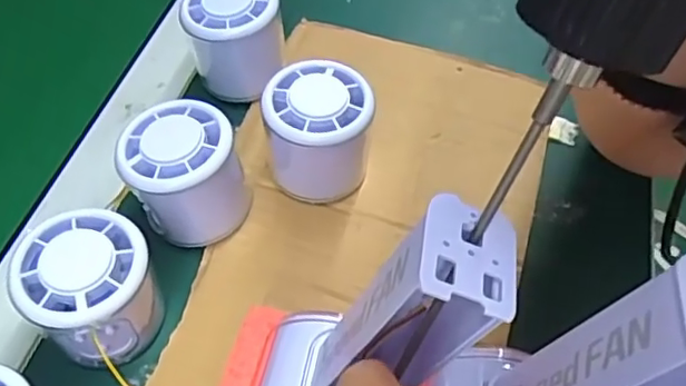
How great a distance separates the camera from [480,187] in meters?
0.372

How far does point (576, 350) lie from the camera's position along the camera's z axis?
0.640 ft

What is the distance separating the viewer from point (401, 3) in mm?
474

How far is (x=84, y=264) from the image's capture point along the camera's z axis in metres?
0.274

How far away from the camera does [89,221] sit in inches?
11.43

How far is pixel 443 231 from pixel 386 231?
0.187 m

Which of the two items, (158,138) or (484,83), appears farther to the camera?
(484,83)

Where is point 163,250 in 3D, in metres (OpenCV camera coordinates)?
(-0.095, 0.030, 0.336)

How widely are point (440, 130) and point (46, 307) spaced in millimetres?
239

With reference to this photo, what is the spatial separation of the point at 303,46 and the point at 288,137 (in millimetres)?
125

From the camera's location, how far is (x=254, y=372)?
25.8 centimetres

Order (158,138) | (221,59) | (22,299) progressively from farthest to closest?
(221,59), (158,138), (22,299)

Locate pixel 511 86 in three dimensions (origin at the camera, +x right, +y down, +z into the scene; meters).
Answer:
(0.108, -0.069, 0.413)

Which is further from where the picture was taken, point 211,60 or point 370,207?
point 211,60

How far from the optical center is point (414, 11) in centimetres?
47.4

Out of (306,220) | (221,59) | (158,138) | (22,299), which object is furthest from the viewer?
(221,59)

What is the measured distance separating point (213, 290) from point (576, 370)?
19.1cm

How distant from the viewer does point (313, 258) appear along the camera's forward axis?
34.0cm

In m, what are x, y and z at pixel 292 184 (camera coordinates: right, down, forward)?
(-0.029, -0.005, 0.363)

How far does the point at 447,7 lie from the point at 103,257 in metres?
0.312

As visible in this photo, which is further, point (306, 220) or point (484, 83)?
point (484, 83)

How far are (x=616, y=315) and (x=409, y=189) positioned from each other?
0.643ft

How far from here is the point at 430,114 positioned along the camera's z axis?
0.400 metres
